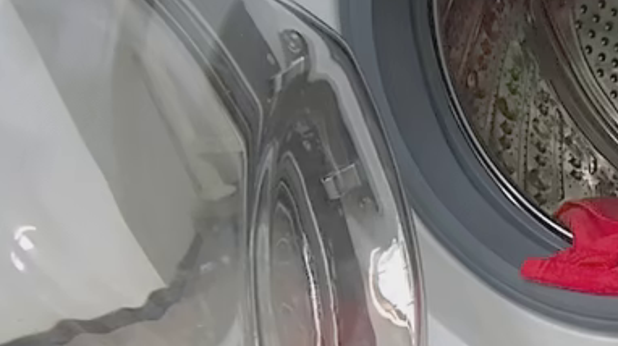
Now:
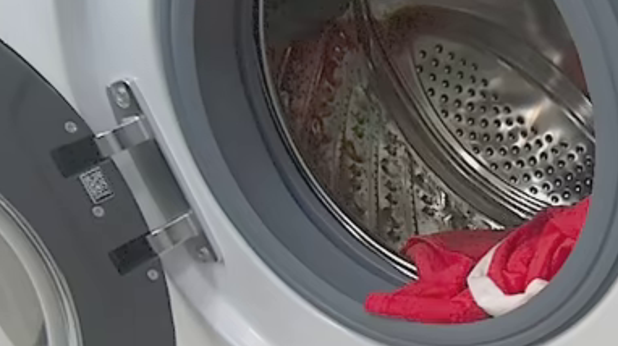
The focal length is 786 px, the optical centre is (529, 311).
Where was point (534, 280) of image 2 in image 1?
out of view
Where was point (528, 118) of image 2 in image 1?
out of view
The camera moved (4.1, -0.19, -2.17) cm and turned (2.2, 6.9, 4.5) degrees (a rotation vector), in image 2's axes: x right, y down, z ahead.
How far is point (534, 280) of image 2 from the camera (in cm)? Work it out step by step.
In image 1: out of view, so can't triangulate
Estimated depth: about 48.0 cm
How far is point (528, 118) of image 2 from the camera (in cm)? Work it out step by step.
In image 1: out of view, so can't triangulate
Estimated depth: about 70.2 cm
